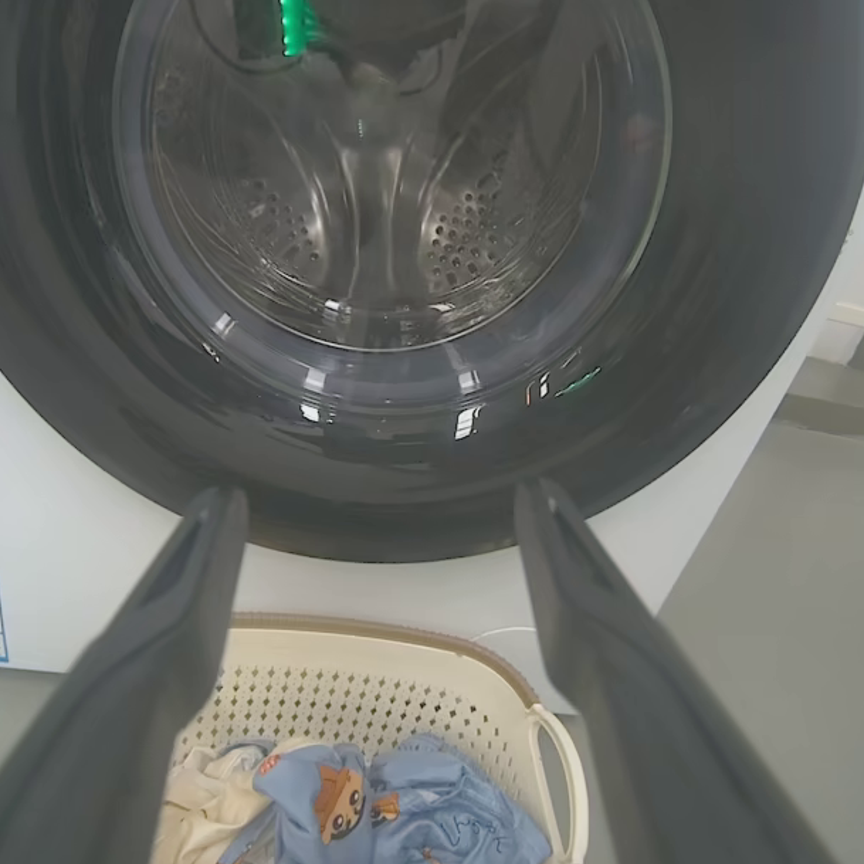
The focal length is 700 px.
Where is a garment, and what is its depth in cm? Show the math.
Pixel: (460, 843)
Edge pixels: (372, 818), (529, 818)
Apparent span = 529 - 372 = 157 px
True span ≈ 10.6 cm
Depth = focal length * true span / apparent span = 700 * 10.6 / 157 = 47.3 cm
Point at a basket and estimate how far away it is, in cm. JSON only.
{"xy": [327, 680], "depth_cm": 55.4}
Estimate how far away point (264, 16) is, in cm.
37.1
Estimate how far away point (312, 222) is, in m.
0.44
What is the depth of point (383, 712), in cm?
57.0
